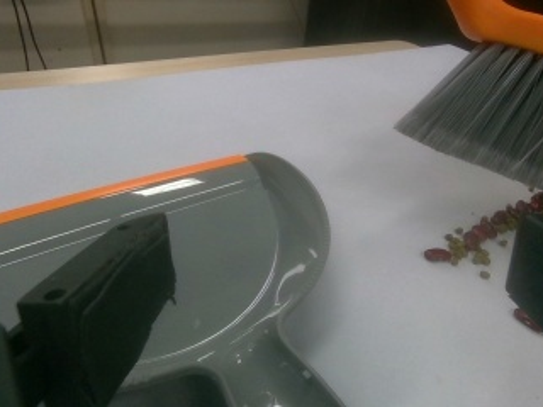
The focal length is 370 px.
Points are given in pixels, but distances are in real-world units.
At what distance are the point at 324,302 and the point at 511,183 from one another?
0.206 m

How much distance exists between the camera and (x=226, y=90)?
367 mm

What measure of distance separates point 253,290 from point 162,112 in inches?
7.87

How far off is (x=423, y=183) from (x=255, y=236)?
14.1 centimetres

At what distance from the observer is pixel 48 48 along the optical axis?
4.022 ft

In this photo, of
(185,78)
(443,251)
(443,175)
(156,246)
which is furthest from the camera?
(185,78)

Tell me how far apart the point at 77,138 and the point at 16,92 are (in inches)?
3.73

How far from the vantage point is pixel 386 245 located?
215mm

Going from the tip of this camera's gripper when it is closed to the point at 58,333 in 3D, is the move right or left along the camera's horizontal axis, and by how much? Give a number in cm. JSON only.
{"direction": "left", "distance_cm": 5.2}

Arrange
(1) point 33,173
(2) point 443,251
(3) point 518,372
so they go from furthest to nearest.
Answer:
(1) point 33,173, (2) point 443,251, (3) point 518,372

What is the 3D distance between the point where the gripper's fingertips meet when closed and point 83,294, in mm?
72

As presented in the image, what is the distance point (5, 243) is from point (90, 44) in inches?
52.42

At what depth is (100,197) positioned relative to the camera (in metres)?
0.221

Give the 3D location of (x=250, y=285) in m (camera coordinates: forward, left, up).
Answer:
(0.184, 0.010, -0.041)

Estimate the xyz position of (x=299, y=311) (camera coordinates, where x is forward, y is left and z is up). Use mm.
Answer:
(176, -14, -52)

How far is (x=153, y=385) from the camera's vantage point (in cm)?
13.5

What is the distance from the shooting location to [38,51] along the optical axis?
47.33 inches

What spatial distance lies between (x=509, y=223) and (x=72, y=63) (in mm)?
1427

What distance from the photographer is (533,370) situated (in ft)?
0.519

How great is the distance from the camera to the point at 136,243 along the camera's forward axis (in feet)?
0.239

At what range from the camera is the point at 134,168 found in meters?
0.252

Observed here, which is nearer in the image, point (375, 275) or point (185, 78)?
point (375, 275)

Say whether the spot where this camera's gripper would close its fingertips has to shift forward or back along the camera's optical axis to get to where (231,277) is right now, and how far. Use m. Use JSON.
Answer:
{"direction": "forward", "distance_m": 0.076}

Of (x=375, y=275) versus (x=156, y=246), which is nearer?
(x=156, y=246)

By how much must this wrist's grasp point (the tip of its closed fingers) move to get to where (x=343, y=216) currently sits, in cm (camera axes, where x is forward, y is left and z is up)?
(12.2, -2.6, -0.2)

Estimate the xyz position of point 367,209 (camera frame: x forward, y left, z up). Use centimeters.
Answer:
(24.0, -6.4, -0.4)

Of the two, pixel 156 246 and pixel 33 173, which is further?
pixel 33 173
